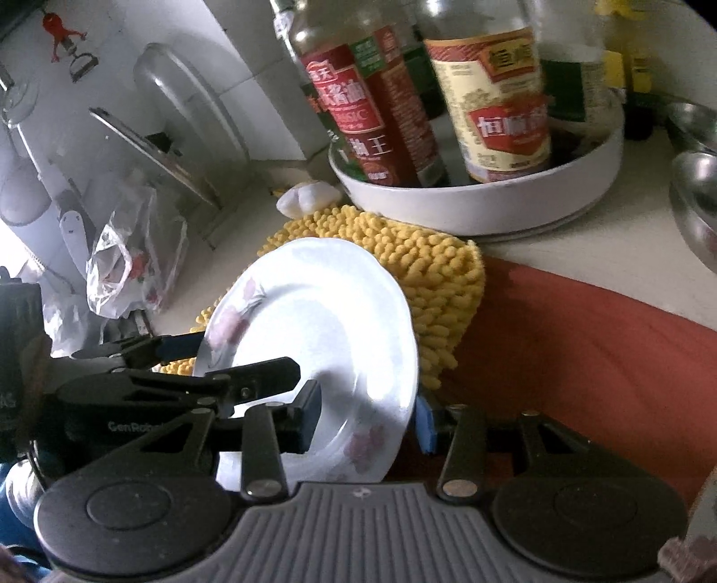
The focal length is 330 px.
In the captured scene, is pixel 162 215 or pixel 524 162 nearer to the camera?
pixel 524 162

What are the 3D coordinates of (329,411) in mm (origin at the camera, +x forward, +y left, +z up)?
(142, 14, -44)

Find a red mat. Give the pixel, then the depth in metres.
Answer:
(573, 340), 0.167 metres

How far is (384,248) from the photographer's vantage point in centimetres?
24.7

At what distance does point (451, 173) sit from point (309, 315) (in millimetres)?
186

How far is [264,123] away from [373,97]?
23.3 cm

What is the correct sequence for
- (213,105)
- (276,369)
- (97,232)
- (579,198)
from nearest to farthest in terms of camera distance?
1. (276,369)
2. (579,198)
3. (213,105)
4. (97,232)

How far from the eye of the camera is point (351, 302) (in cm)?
15.0

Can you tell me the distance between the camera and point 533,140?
0.532 ft

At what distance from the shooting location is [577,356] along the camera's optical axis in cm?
16.1

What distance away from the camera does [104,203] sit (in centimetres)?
35.6

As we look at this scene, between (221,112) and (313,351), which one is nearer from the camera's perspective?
(313,351)

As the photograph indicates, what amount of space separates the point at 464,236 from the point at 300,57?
0.563 ft

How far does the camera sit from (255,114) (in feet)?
1.124

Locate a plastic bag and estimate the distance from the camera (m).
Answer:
[130,260], 0.306 m

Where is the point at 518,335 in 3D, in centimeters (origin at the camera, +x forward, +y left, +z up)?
(18.5, -9.4, -1.5)

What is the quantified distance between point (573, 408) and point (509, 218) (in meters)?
0.128

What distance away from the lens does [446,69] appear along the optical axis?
144 millimetres

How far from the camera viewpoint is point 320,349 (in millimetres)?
160
